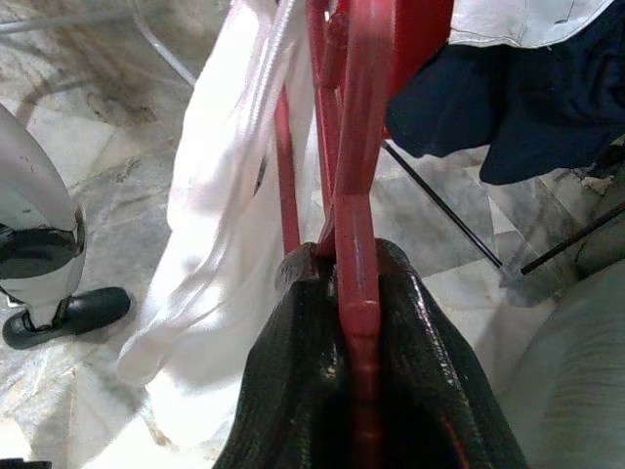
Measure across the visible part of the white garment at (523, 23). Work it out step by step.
Physical size ≈ 12.7 cm
Opposite edges: (451, 23), (589, 23)
Size in pixels = 589 − 451 = 138 px
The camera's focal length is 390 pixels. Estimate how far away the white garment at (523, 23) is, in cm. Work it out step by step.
Depth = focal length × physical size ÷ size in pixels = 390 × 12.7 ÷ 138 = 35.9 cm
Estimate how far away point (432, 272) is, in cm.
100.1
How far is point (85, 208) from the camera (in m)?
0.783
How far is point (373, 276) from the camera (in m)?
0.065
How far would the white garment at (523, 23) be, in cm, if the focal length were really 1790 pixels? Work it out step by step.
Depth = focal length × physical size ÷ size in pixels = 1790 × 12.7 ÷ 138 = 164.7 cm
